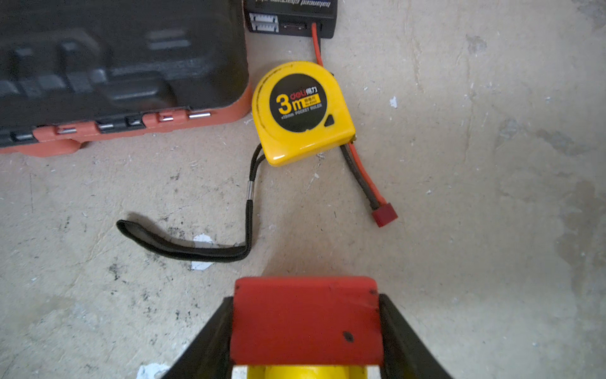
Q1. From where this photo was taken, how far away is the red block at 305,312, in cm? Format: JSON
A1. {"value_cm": 8.6}

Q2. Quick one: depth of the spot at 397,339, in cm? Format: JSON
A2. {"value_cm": 7.0}

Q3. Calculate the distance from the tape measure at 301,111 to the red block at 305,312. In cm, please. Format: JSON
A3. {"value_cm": 9.9}

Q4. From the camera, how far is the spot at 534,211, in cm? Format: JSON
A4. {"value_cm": 14.7}

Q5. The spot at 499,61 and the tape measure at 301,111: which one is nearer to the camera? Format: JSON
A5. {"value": "tape measure at 301,111"}

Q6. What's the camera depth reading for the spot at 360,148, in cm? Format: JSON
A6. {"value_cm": 15.3}

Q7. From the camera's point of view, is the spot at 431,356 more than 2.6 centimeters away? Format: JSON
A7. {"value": true}

